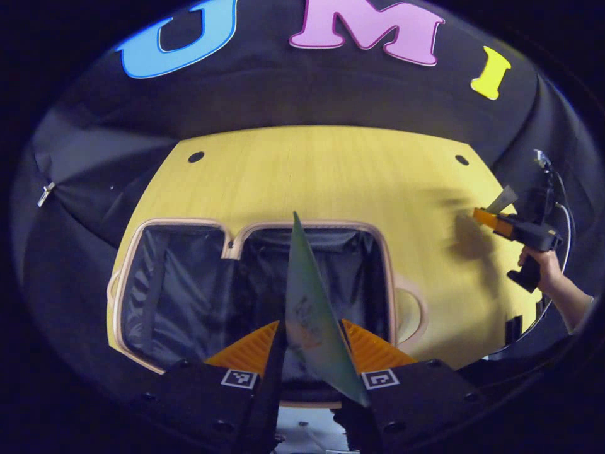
How far is pixel (159, 308) from where the picture was taken in centimetres? Number only. Answer: 24.4
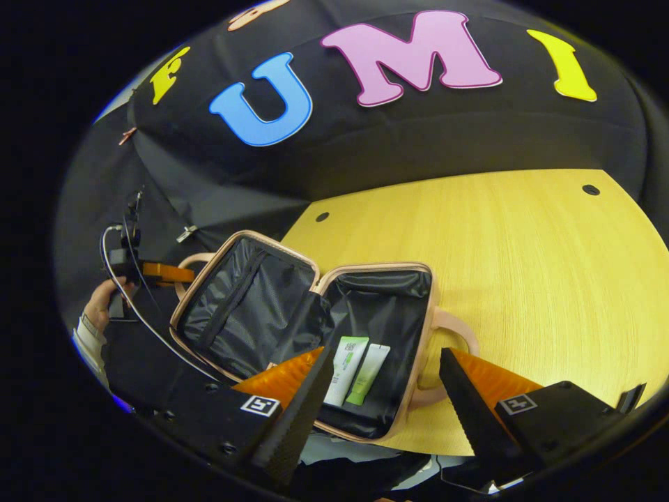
How far is pixel (483, 182) from where the picture was taken in centimetres? Number only. Answer: 53.3
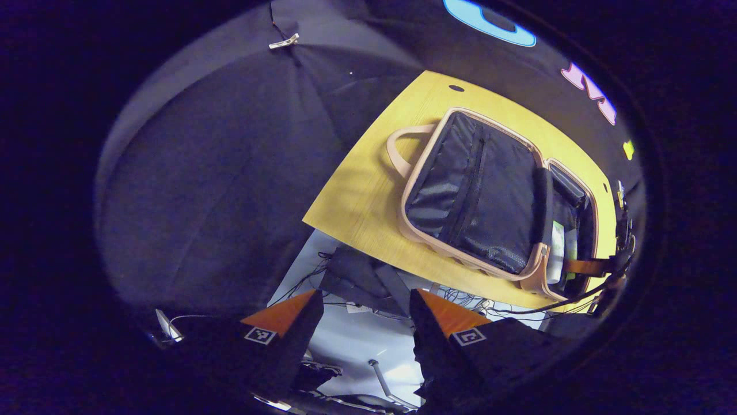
How far is pixel (303, 76) from where the picture was taken in centimetres? Number only. Answer: 38.1
